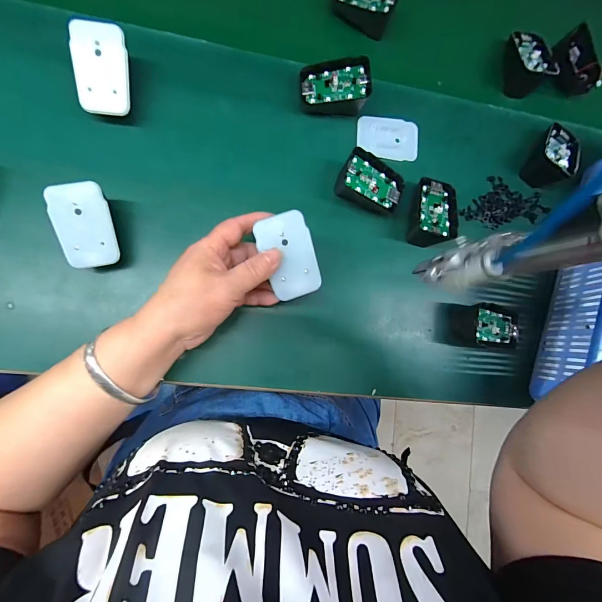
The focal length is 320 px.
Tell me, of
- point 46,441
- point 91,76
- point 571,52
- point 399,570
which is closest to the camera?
point 399,570

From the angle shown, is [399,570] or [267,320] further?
[267,320]

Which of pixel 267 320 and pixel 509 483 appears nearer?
pixel 509 483

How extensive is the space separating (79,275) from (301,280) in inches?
8.31

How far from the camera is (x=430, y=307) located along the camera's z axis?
361mm

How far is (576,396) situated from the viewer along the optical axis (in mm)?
193

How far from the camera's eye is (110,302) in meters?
0.307

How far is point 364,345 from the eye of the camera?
34.9 centimetres

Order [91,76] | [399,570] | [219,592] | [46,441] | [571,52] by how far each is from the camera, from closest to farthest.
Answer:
[219,592]
[399,570]
[46,441]
[91,76]
[571,52]

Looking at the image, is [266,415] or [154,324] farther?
[266,415]

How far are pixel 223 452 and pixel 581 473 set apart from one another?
222 millimetres

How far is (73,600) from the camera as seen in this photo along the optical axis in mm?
153

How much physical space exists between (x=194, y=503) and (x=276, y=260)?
172mm

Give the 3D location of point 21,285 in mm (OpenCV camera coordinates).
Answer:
(-254, -14, 295)

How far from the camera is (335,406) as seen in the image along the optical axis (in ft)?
1.208

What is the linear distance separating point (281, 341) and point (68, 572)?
0.752 feet

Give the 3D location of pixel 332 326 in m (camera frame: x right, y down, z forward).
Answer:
(0.034, 0.028, 0.350)

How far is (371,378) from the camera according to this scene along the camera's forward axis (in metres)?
0.347

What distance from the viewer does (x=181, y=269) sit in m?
0.238

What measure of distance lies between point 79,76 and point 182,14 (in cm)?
96.2

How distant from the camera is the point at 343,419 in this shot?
1.207 ft

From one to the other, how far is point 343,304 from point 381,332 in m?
0.052

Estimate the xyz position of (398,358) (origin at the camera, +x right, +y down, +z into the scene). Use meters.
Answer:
(0.106, 0.063, 0.354)
